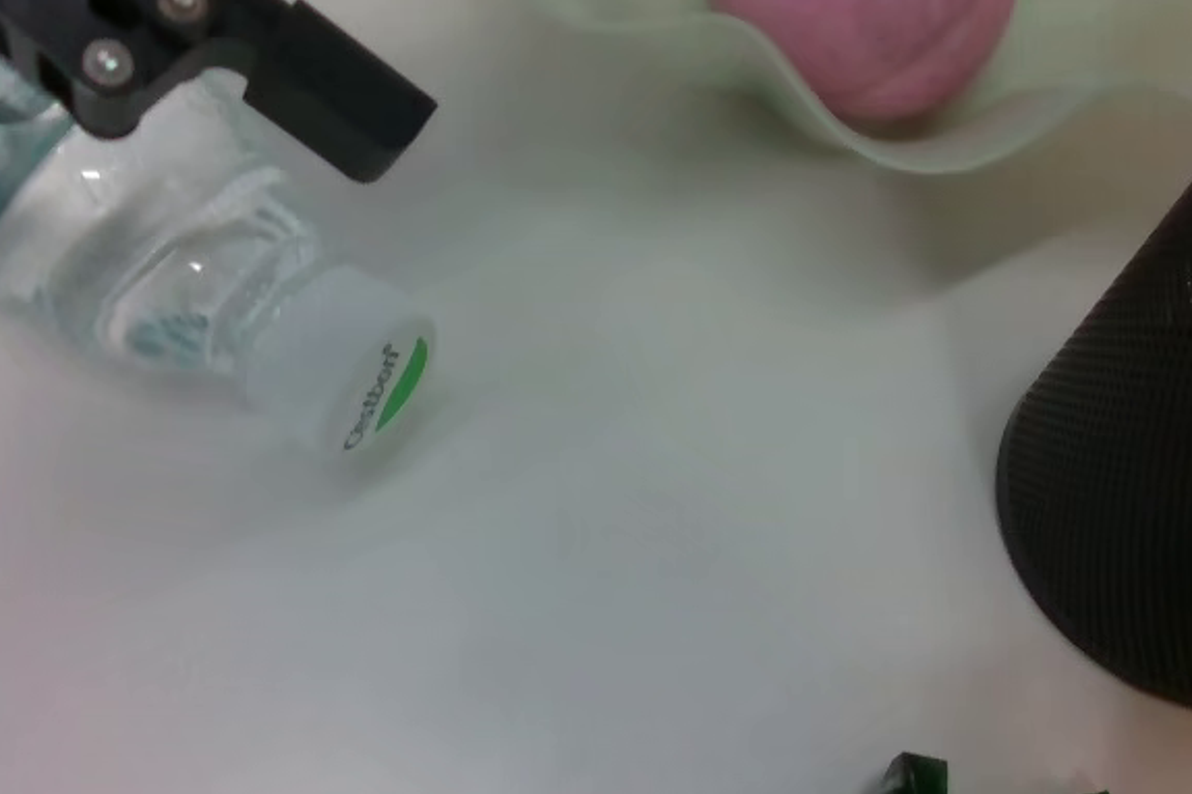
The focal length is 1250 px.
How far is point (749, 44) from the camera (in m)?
0.226
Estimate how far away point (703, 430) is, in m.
0.252
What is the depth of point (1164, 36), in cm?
28.4
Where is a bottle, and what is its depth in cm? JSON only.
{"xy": [162, 247], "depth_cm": 21.7}
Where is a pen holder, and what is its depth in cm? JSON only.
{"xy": [1139, 444], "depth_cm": 19.2}
